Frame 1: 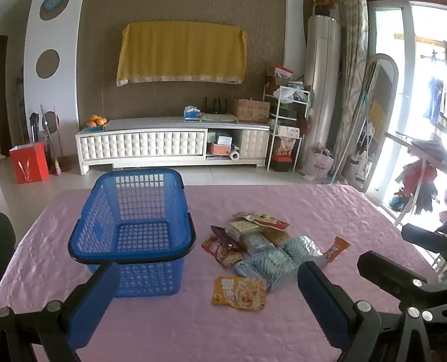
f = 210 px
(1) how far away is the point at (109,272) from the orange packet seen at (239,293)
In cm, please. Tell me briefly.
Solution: Roughly 27.8 cm.
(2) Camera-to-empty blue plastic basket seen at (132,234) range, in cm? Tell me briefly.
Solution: Somewhere near 42.6 cm.
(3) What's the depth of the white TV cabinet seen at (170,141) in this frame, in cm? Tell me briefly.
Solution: Around 168.4 cm.
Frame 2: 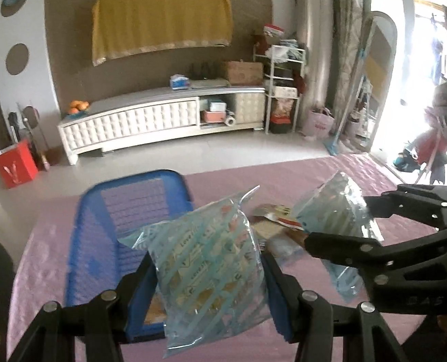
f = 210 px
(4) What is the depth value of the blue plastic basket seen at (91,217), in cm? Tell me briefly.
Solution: Maybe 29.3 cm.
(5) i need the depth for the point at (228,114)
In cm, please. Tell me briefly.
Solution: 170.9 cm from the camera.
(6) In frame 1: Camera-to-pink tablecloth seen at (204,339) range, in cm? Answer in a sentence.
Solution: It's roughly 24.1 cm from the lens.
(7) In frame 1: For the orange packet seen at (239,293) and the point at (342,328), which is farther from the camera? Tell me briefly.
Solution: Farther: the orange packet seen at (239,293)
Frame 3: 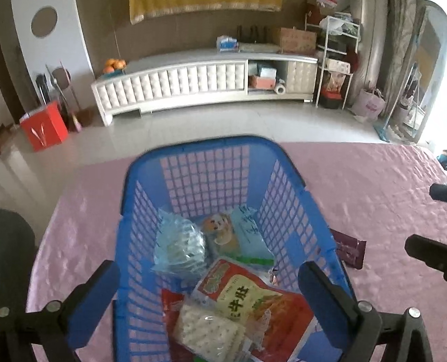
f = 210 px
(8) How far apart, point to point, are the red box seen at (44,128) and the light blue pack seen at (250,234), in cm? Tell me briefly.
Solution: Around 181.2 cm, point to point.
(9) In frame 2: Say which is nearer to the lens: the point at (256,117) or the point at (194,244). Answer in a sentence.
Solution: That's the point at (194,244).
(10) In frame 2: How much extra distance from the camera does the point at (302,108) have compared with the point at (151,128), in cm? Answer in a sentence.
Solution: The point at (302,108) is 24.5 cm farther back.
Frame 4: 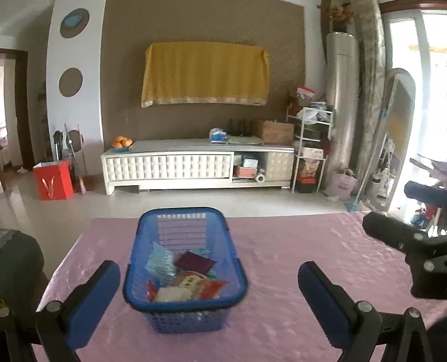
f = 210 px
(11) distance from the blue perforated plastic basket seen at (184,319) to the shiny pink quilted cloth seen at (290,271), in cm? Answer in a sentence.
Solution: My estimate is 29.3 cm.
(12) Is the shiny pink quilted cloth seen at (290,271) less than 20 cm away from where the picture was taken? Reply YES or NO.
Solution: NO
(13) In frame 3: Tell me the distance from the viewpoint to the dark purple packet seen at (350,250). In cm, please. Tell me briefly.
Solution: Roughly 26.8 cm from the viewpoint.
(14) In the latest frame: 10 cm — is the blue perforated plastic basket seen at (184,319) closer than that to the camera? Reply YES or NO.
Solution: NO
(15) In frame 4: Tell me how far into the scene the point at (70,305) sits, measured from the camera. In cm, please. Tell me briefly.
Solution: Maybe 5.5 cm.
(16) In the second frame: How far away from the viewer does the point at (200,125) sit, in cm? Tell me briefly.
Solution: Around 168.5 cm.
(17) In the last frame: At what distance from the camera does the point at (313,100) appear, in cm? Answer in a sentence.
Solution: It's 188.8 cm away.
